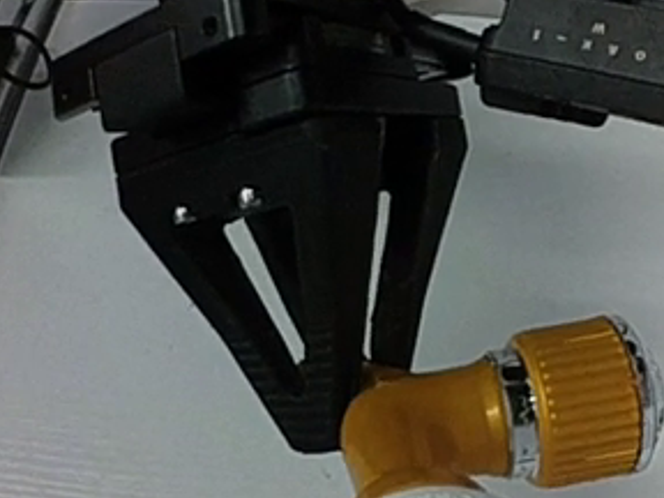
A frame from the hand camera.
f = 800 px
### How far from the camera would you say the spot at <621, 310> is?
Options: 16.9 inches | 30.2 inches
16.9 inches

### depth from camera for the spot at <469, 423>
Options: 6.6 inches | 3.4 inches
6.6 inches

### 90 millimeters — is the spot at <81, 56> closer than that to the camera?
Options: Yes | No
No

